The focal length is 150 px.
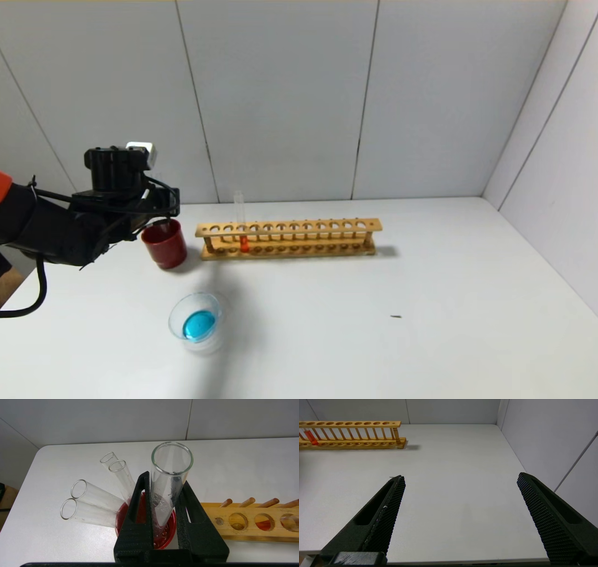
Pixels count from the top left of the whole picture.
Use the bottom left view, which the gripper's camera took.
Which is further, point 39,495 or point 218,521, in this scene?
point 39,495

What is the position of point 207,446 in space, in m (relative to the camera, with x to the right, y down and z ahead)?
(0.137, -0.081, 0.344)

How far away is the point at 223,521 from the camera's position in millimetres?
189

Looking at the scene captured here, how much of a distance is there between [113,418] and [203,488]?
0.774ft

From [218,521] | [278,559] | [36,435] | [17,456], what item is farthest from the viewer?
[17,456]

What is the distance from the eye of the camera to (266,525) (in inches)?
7.70

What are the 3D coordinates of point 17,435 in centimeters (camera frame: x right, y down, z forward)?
(-33.9, -12.1, 38.9)

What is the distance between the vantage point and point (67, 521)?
12.24 inches

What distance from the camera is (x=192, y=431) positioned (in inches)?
13.13

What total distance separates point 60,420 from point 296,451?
20.06 inches

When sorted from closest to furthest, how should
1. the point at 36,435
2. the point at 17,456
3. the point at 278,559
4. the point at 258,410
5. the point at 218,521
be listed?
the point at 218,521 < the point at 278,559 < the point at 258,410 < the point at 36,435 < the point at 17,456

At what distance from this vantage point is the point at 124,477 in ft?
0.52

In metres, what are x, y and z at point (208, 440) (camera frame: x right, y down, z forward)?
(0.141, -0.097, 0.350)

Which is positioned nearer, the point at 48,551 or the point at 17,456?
the point at 48,551

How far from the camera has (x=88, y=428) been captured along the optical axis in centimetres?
34.8

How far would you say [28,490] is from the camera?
1.172 feet

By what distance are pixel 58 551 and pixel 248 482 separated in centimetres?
39.5

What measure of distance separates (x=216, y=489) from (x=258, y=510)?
0.11 meters

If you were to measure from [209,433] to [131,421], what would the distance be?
6.82 inches

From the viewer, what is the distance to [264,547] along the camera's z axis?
247mm

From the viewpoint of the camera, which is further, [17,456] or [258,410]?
[17,456]

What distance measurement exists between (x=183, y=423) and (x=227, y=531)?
227mm

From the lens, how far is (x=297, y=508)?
0.20 metres
